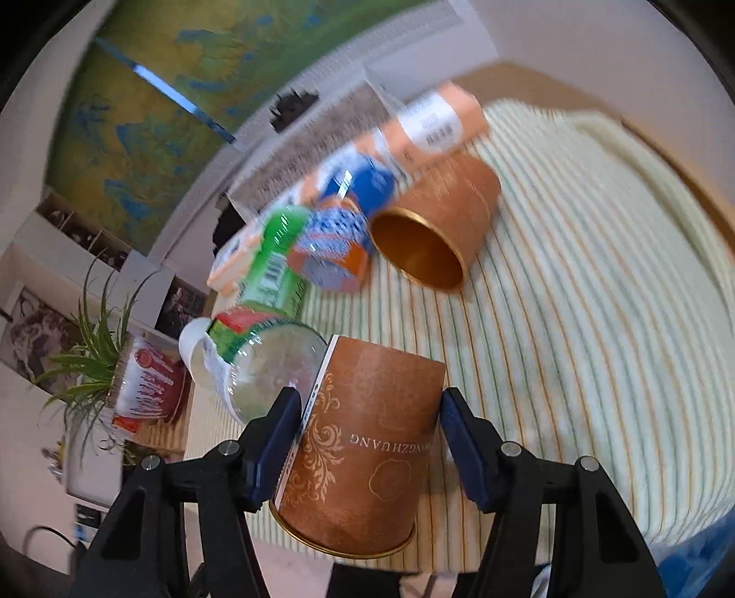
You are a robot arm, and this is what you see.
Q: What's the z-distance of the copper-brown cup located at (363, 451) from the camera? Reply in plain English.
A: Looking through the camera, the copper-brown cup located at (363, 451) is about 3.6 in away.
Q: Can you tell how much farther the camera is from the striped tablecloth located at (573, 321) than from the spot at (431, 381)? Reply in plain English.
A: Along the optical axis, the striped tablecloth located at (573, 321) is offset behind the spot at (431, 381) by 0.9 in.
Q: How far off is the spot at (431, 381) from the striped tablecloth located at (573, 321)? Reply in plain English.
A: The striped tablecloth located at (573, 321) and the spot at (431, 381) sit about 3.7 in from each other.
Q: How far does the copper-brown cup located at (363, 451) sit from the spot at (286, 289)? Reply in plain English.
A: From the spot at (286, 289) to the copper-brown cup located at (363, 451) it is 7.7 in.
